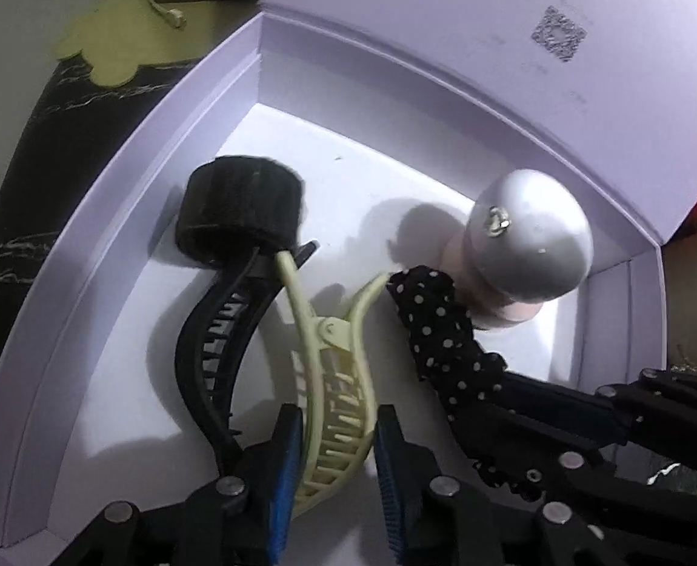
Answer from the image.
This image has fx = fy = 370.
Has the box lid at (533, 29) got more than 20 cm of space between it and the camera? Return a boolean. false
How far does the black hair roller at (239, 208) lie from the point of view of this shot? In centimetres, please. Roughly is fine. around 11 cm
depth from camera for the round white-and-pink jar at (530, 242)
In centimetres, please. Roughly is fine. around 11 cm
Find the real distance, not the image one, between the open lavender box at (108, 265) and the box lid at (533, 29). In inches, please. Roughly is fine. around 7 in
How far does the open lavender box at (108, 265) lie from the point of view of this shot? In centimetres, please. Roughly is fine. around 10 cm
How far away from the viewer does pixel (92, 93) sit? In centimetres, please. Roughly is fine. around 16 cm
